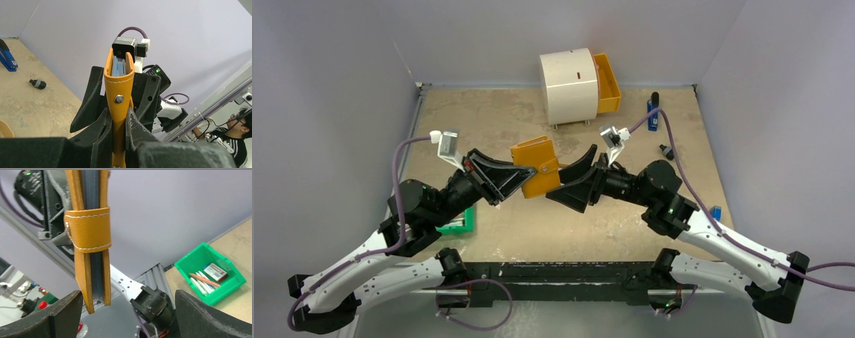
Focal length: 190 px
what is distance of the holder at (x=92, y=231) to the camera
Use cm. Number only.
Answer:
9.9
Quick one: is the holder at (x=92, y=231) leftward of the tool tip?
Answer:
yes
